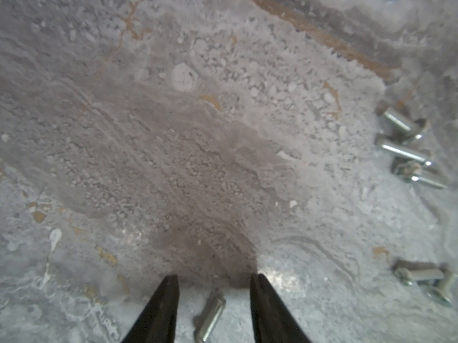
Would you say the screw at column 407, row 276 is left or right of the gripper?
Right.
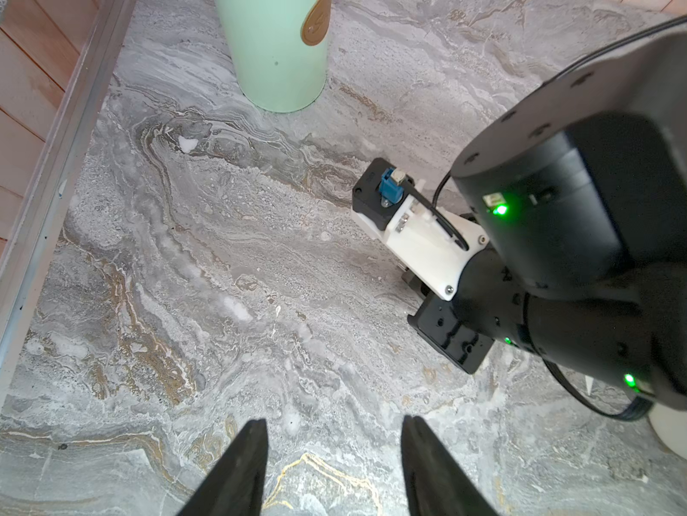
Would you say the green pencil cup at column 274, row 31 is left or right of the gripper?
Left.
